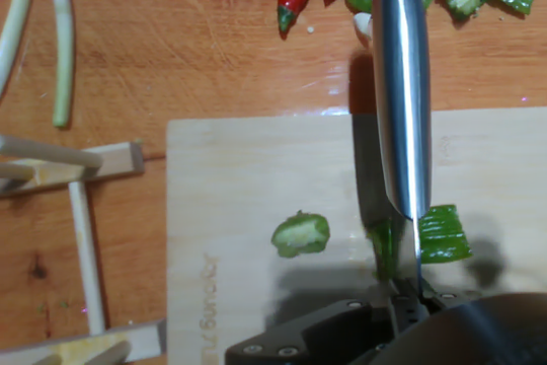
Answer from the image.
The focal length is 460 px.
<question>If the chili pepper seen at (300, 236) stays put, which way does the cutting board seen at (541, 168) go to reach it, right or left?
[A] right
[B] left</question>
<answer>B</answer>
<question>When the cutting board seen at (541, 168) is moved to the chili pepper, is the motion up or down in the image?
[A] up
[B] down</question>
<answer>B</answer>
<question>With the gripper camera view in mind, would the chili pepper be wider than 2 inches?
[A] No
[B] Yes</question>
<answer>A</answer>
